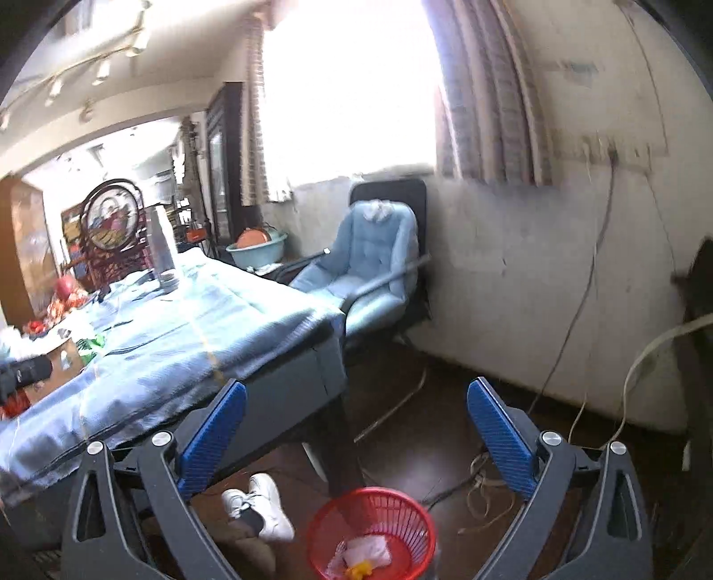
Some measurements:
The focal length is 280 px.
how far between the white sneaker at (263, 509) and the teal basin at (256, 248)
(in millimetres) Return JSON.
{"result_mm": 1312}

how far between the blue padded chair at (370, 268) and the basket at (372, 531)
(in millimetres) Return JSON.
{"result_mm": 920}

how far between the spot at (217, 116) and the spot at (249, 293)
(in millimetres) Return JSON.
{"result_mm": 2143}

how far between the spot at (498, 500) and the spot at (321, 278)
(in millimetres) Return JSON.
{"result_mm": 1124}

